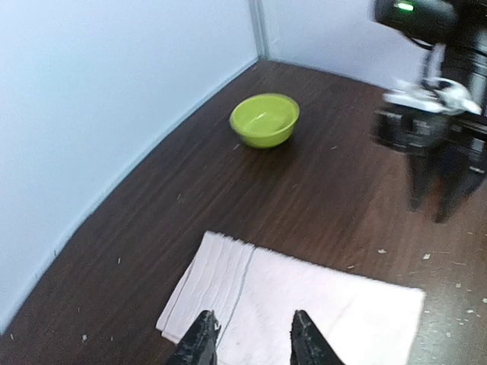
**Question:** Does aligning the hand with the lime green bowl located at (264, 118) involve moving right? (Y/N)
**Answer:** Y

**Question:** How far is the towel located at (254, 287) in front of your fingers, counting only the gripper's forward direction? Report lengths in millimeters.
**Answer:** about 165 mm

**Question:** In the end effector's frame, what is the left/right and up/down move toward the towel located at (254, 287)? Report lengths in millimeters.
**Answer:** right: 3 mm, then down: 149 mm

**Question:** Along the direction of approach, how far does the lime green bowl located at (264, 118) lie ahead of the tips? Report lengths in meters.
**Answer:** about 0.420 m

